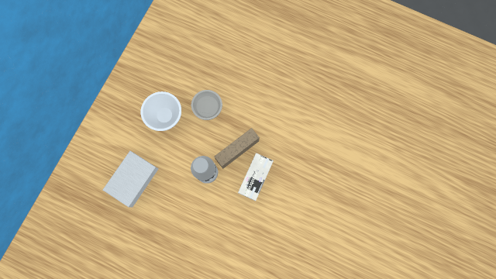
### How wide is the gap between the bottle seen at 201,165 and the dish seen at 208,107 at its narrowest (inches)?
3.8 inches

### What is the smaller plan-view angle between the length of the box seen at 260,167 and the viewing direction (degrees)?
23 deg

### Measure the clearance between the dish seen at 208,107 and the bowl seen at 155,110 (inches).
1.0 inches

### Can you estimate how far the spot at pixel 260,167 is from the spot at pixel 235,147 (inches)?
2.8 inches

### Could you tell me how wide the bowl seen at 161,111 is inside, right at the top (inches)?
3.3 inches

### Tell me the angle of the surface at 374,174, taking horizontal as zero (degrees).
0 deg

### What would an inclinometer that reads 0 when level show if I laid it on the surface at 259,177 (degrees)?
0 deg

